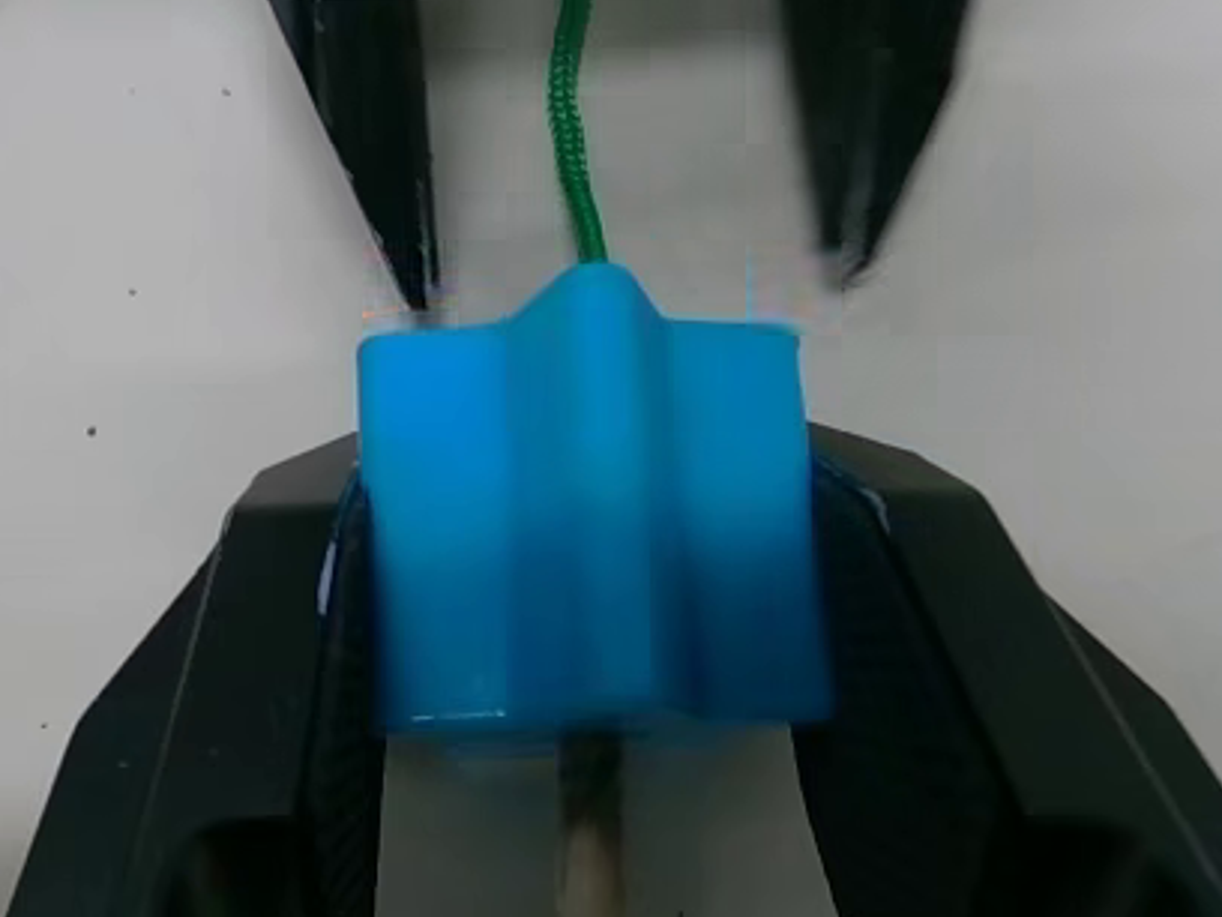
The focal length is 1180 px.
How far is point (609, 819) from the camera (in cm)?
8.3
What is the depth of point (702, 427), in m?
0.08
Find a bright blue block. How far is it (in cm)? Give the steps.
Pixel: (588, 465)
Edge pixels: (570, 272), (608, 723)
Size in the image = √((608 - 570)² + (723 - 272)²) = 453 px
Actual size ≈ 2.9 cm
Distance from the camera = focal length · actual size / size in the image = 1180 · 2.9 / 453 = 7.6 cm
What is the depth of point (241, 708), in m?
0.06
